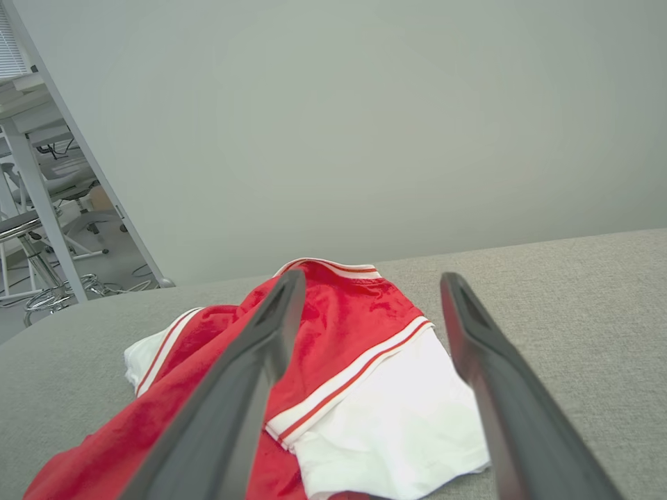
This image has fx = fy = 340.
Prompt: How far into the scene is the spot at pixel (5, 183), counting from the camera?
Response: ~1611 millimetres

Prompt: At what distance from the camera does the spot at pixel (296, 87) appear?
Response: ~586 millimetres

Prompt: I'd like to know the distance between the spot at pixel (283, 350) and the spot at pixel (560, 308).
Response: ~292 millimetres

